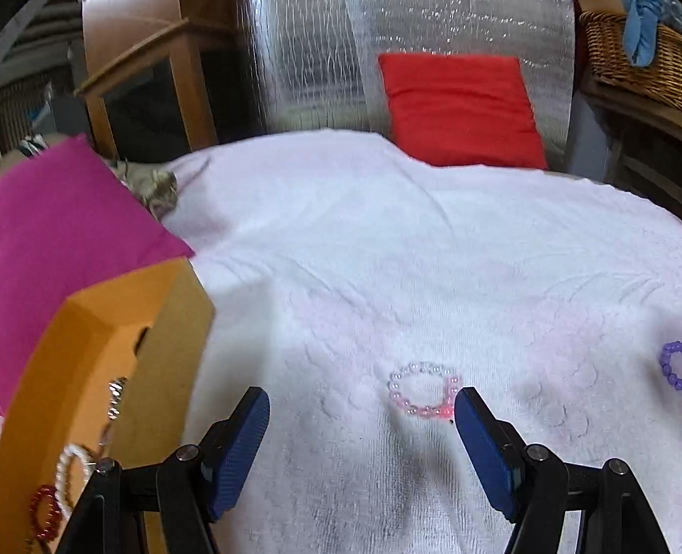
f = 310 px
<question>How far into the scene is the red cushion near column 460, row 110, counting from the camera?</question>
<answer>0.632 meters</answer>
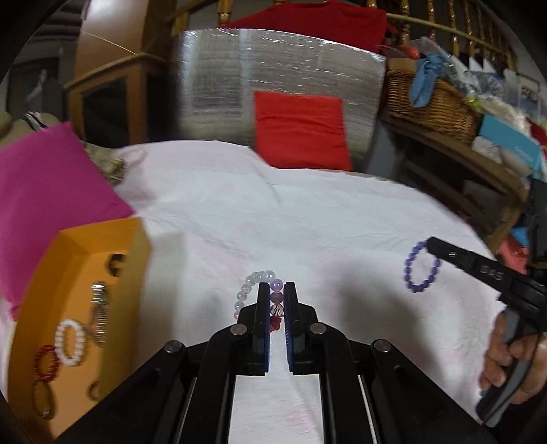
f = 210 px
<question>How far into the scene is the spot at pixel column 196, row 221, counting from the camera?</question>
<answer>0.384 meters</answer>
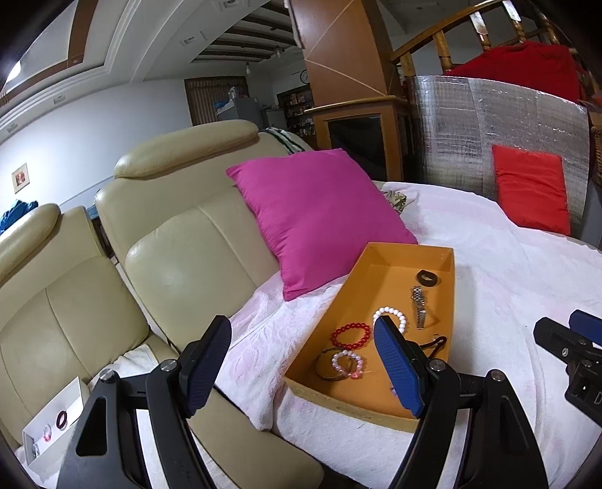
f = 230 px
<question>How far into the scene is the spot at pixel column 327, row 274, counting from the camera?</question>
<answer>0.490 meters</answer>
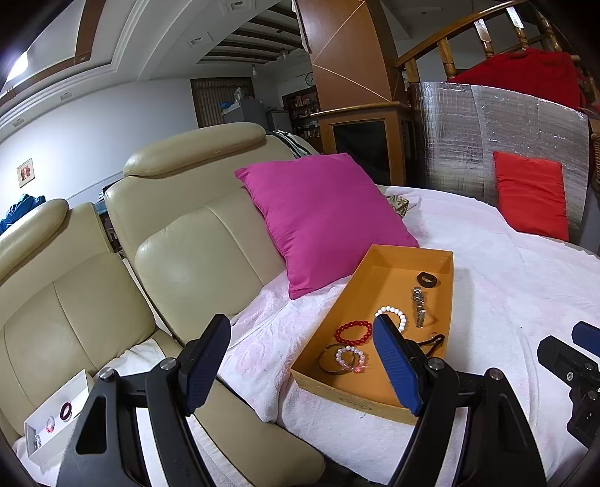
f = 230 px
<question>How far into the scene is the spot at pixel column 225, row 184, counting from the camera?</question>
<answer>0.633 meters</answer>
